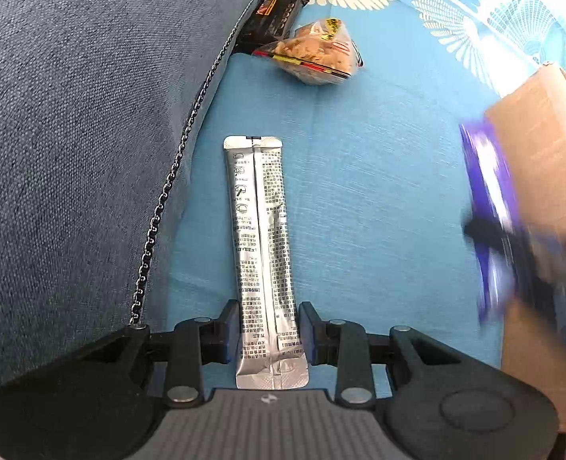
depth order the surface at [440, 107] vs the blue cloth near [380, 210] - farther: the surface at [440, 107]
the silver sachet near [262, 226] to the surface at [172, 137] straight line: 0.07 m
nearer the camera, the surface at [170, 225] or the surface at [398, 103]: the surface at [170, 225]
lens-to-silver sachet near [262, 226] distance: 0.16 m
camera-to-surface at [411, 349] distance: 0.08 m
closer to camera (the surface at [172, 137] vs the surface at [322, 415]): the surface at [322, 415]
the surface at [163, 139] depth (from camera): 0.12 m
